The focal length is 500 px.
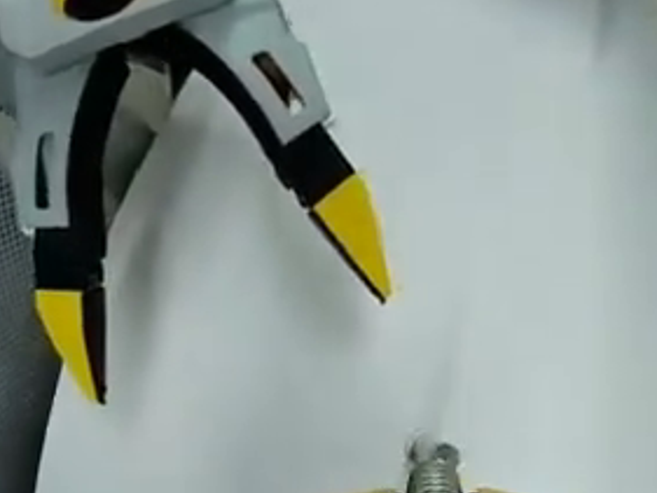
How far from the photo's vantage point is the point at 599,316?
0.239 meters

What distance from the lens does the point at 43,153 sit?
0.518ft

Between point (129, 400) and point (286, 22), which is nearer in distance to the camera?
point (286, 22)

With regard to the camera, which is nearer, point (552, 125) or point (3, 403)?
point (3, 403)

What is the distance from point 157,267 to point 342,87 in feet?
0.497

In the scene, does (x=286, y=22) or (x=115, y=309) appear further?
(x=115, y=309)

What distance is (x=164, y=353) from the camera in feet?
0.791

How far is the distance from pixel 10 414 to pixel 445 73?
13.38 inches

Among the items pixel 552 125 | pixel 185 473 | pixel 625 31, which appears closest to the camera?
pixel 185 473

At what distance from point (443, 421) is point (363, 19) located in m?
0.262

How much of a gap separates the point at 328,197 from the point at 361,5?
0.216 meters

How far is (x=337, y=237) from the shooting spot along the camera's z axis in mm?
176

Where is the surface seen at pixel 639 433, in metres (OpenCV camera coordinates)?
(0.164, 0.100, 0.214)

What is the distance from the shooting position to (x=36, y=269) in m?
0.164

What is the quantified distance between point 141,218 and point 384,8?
214mm

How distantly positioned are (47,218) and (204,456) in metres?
0.134

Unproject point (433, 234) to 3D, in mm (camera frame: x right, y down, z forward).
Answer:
(55, -7, 259)

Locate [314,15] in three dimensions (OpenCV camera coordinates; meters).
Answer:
(-0.015, -0.161, 0.321)

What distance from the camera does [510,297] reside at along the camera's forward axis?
245 millimetres

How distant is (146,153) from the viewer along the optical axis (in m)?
0.289

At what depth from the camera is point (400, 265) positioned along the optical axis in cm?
25.3

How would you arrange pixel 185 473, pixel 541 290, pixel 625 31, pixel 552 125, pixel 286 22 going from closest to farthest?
pixel 286 22
pixel 185 473
pixel 541 290
pixel 552 125
pixel 625 31

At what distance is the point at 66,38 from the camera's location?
0.124 metres
